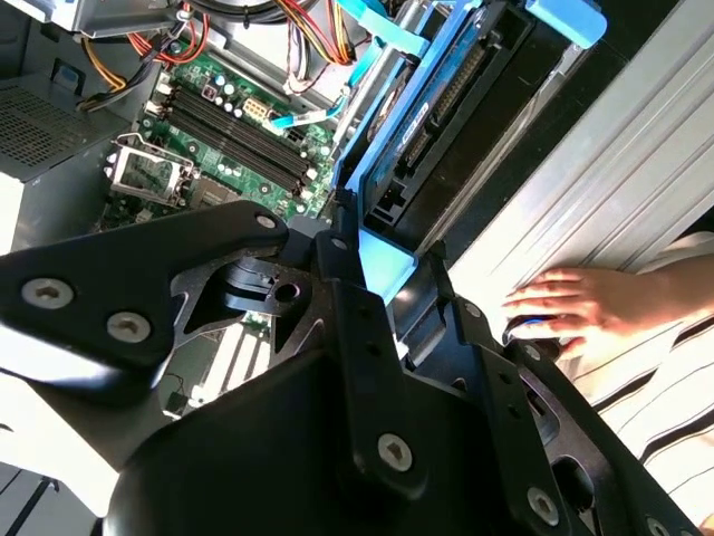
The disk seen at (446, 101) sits 0.132m from the camera.
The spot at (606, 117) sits 0.395m from the camera.
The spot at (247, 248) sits 0.099m from the camera.
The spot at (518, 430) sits 0.081m from the camera.
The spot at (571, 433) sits 0.098m from the camera.
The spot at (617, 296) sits 0.456m from the camera.
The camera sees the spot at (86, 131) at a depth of 0.358m.
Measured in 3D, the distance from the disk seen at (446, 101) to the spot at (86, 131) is 0.341m.
